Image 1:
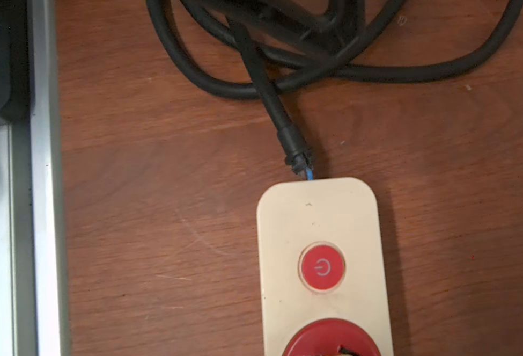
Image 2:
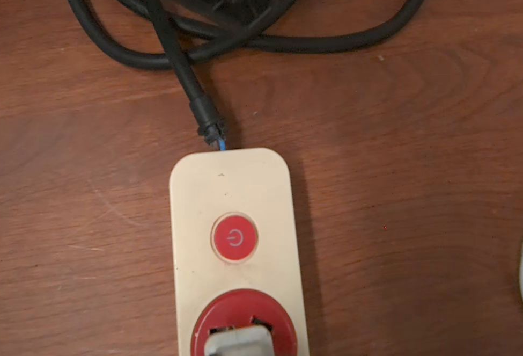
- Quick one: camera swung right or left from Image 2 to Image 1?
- Left
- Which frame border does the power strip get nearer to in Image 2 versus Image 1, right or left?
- Left
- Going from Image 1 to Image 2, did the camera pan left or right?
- Right
